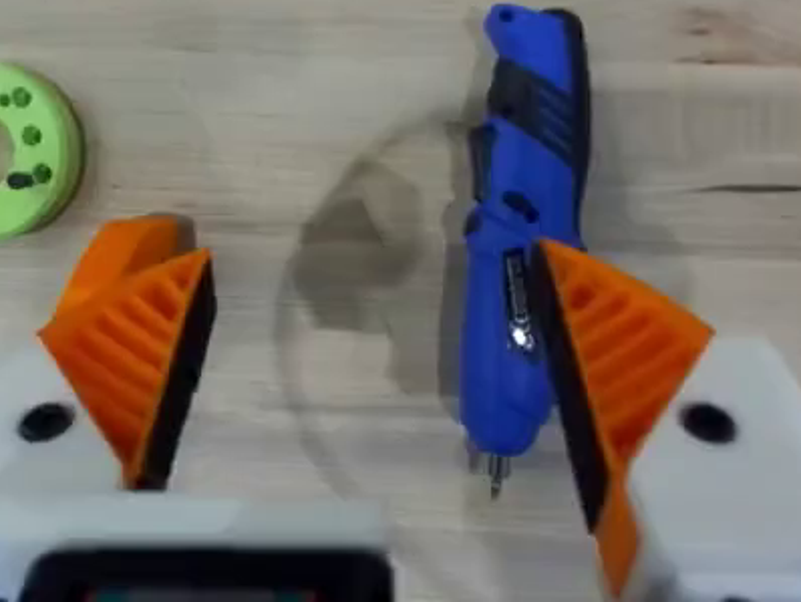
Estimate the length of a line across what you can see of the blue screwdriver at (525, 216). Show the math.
True size ≈ 19.9 cm
Opposite edges: (515, 455), (535, 10)
Size in the image = √((535 − 515)² + (455 − 10)²) = 445 px
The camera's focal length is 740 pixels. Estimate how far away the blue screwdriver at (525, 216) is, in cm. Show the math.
Depth = focal length × true size / size in the image = 740 × 19.9 / 445 = 33.1 cm
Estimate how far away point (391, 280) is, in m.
0.373
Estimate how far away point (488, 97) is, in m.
0.341
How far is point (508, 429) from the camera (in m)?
0.330
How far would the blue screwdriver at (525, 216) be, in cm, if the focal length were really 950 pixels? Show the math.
Depth = focal length × true size / size in the image = 950 × 19.9 / 445 = 42.5 cm
